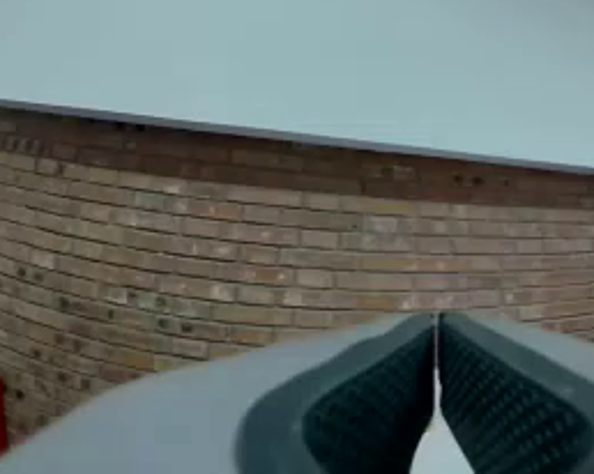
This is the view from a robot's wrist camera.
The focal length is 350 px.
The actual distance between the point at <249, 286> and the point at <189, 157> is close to 43 cm.
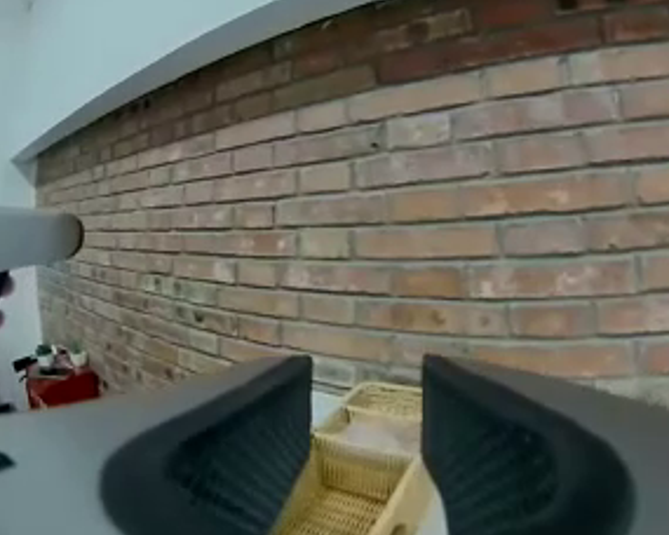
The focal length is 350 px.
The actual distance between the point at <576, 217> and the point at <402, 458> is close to 36 cm.
